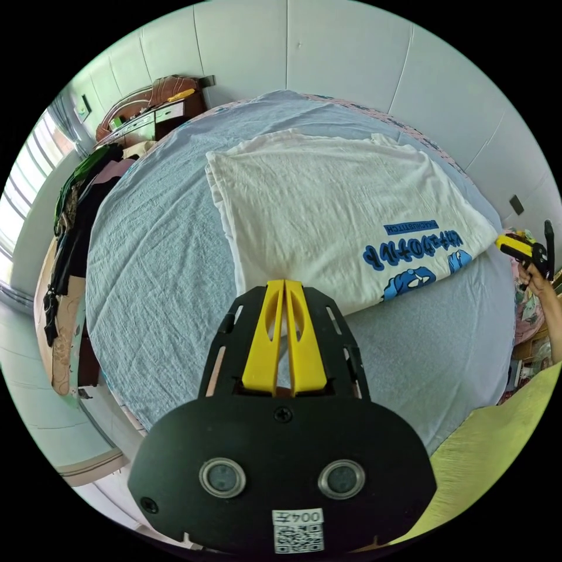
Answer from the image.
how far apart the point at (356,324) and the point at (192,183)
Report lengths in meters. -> 0.324 meters.
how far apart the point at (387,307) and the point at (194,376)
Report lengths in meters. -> 0.228 meters.
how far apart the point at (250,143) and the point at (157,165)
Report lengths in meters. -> 0.234 meters.
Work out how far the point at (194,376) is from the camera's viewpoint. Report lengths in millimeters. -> 146 millimeters.
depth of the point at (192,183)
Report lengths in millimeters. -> 227 millimeters.
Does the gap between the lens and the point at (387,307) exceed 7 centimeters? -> Yep.
